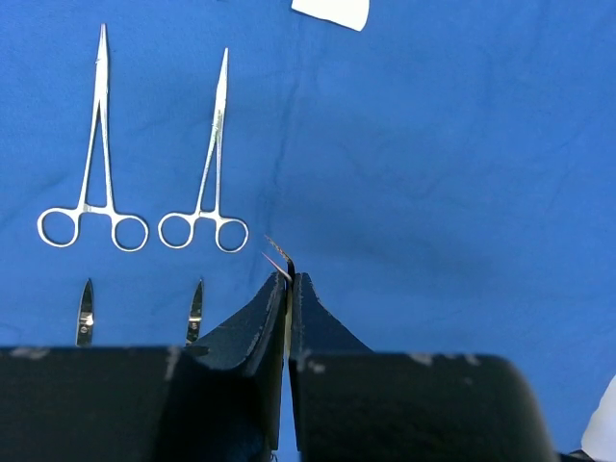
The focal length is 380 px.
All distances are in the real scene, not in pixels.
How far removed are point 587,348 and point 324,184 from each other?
0.458 meters

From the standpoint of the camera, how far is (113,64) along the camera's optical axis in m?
0.256

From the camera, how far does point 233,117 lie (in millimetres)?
289

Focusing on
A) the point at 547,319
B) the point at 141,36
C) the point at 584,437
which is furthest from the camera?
the point at 584,437

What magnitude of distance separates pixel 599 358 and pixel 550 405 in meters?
0.095

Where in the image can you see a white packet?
[332, 10]

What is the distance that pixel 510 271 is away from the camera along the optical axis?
42.1 centimetres

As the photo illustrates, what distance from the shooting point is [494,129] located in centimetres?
35.3

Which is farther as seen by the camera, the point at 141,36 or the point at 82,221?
the point at 82,221

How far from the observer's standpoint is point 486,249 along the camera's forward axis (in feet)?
1.314

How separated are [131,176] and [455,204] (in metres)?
0.292

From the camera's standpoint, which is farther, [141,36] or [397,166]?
[397,166]

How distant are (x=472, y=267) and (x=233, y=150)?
0.277 m

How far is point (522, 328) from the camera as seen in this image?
46.0cm

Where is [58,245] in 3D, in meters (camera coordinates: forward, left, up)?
(0.285, 0.188, -0.008)

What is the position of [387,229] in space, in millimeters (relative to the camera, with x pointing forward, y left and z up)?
(359, -77, 6)

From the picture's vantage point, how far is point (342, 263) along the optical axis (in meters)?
0.358

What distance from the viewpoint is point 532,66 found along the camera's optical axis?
341 mm
